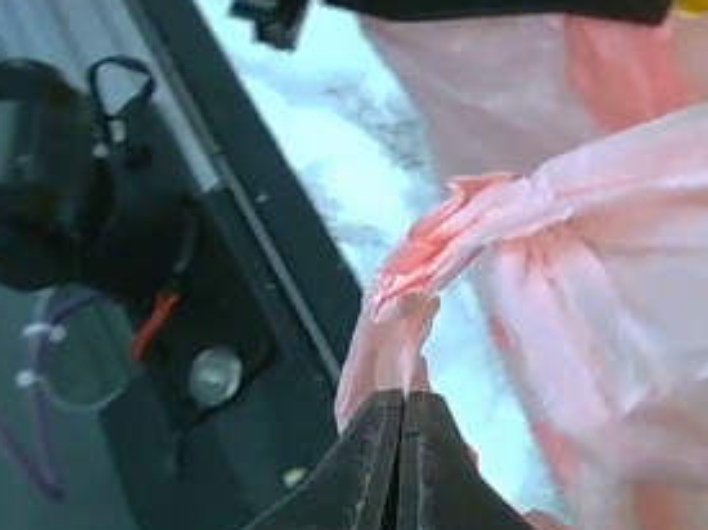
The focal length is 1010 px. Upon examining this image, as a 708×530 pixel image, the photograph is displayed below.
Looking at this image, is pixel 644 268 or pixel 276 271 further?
pixel 276 271

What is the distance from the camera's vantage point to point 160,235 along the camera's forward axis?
0.52 metres

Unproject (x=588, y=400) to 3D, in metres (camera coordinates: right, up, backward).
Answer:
(0.045, -0.026, -0.192)

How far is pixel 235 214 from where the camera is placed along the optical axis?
1.740ft

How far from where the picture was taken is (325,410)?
0.46 metres

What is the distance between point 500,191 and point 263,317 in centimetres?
32.5

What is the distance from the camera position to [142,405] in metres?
0.53

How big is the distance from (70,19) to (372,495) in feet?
2.04

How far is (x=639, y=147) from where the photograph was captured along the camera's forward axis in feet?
0.61

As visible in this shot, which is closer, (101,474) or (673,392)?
(673,392)

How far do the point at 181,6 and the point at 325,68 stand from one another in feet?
0.43

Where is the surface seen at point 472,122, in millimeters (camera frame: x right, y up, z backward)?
(31, 37, -265)

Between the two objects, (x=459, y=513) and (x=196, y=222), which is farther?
(x=196, y=222)

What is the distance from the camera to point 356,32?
518 mm

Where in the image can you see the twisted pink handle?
(467, 240)

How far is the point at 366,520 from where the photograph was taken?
0.10 metres

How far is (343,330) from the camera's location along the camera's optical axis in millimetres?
472

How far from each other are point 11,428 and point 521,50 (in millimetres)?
425
